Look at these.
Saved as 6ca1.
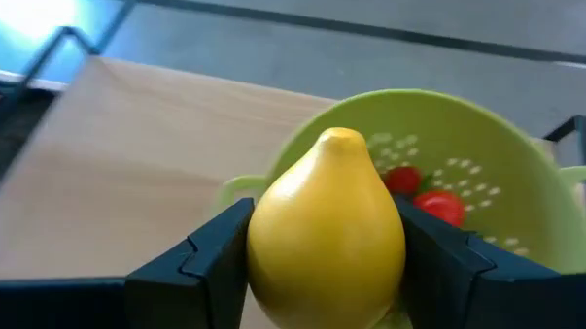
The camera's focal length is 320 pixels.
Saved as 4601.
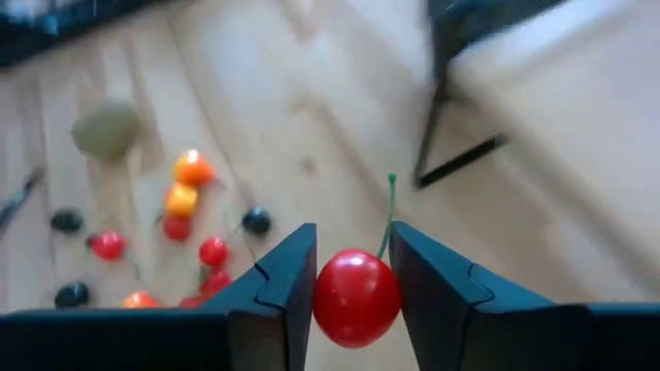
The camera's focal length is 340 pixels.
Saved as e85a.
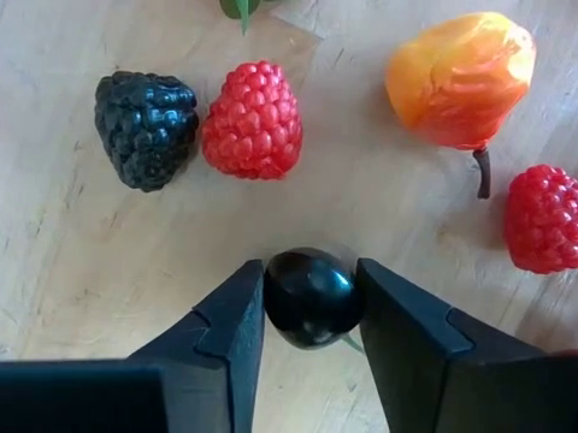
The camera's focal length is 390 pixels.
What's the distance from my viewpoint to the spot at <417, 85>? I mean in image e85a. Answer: about 86 mm
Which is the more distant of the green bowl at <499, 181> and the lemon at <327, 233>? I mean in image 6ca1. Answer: the green bowl
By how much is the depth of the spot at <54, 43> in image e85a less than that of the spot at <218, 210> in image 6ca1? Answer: 126 mm
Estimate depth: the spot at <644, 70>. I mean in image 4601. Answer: about 154 mm
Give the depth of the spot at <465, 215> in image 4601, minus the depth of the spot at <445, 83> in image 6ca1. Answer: -1174 mm
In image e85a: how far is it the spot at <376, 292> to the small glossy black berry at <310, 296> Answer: about 15 mm
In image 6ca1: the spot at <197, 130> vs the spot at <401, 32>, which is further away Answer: the spot at <401, 32>
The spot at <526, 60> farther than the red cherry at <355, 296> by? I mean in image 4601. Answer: about 80 mm
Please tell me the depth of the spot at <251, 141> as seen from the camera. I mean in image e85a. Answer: about 85 mm
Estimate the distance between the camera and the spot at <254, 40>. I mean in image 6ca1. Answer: about 1637 mm
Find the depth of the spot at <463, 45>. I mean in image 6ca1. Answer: about 1559 mm
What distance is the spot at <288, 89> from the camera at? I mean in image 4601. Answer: about 374 mm
